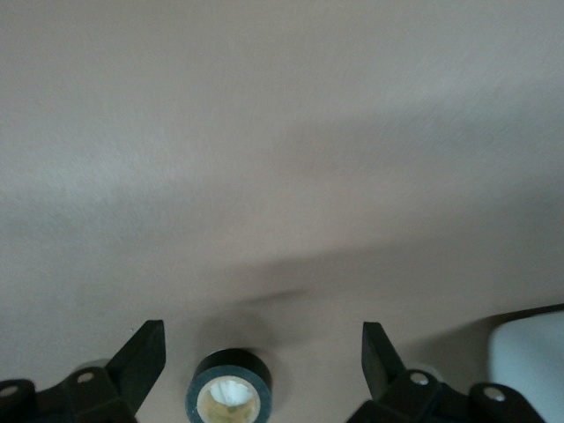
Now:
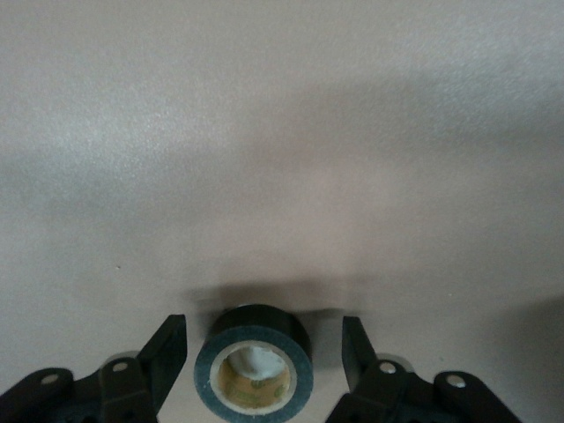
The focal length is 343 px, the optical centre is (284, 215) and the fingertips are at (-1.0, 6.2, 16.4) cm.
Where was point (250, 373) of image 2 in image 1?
[227, 400]
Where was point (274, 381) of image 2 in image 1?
[244, 406]
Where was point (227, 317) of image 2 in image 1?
[210, 359]
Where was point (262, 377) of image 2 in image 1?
[236, 404]
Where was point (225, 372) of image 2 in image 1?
[208, 400]
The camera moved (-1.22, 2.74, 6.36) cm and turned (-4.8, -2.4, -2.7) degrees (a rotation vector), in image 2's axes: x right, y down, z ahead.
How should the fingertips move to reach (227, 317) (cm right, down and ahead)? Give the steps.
Same point in image 1: (210, 359)
Lens distortion: small, but the parallax is too slight for a reliable depth
Depth by eye ≈ 14.5 cm
Right of the camera = (x - centre x) · depth / focal length = (227 - 284) · 14.5 / 343 = -2.4 cm
Down from the camera = (y - centre y) · depth / focal length = (317 - 215) · 14.5 / 343 = 4.3 cm
From the fingertips = (right, down, depth) - fingertips = (-2.4, 4.3, 14.5) - (-1.0, 6.2, 16.4) = (-1.4, -1.9, -1.9) cm
Would the fingertips close on that exact spot? no
